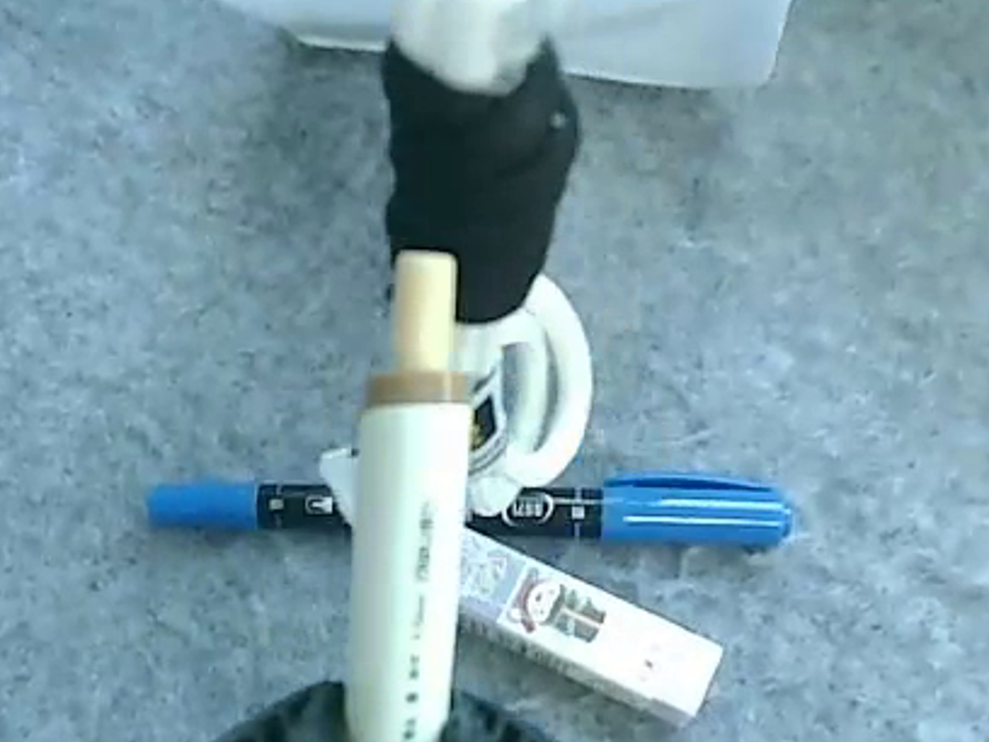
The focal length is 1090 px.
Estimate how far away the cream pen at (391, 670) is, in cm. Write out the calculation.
True size ≈ 1.1 cm
Opposite edges: (350, 668), (452, 674)
Size in the image = √((452 − 350)² + (674 − 668)²) = 102 px
Distance = focal length × true size ÷ size in the image = 1090 × 1.1 ÷ 102 = 11.8 cm
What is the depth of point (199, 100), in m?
0.296
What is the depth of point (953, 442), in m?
0.250
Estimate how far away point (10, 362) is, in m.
0.269
